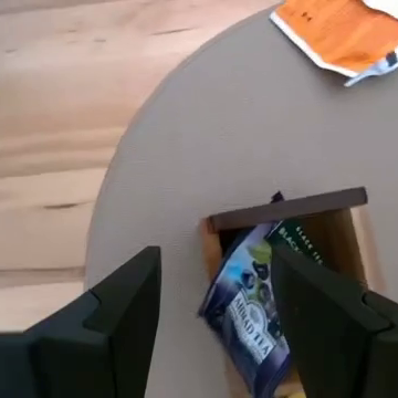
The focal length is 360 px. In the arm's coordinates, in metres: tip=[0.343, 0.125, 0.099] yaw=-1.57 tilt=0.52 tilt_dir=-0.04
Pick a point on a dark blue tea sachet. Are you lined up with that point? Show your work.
Dark blue tea sachet: at (254, 304)
Where the gripper would land: (204, 264)
Offset right in the image ≈ 0.020 m
Offset up in the image ≈ -0.016 m
Image right, in the arm's axes = (cos(yaw), sin(yaw)) = (cos(-1.57), sin(-1.57)) = (0.001, -1.000)
Image up, in the arm's axes = (-sin(yaw), cos(yaw)) = (1.000, 0.001)
Move = offset right × image right + offset up × image up = 0.020 × (0.001, -1.000) + (-0.016) × (1.000, 0.001) = (-0.016, -0.020) m
Target = tip + move = (0.343, 0.125) + (-0.016, -0.020) = (0.327, 0.105) m
Distance to move = √((-0.016)² + (-0.020)²) = 0.026 m
Lined up (within 0.02 m)? 0.026 ≥ 0.02, so no
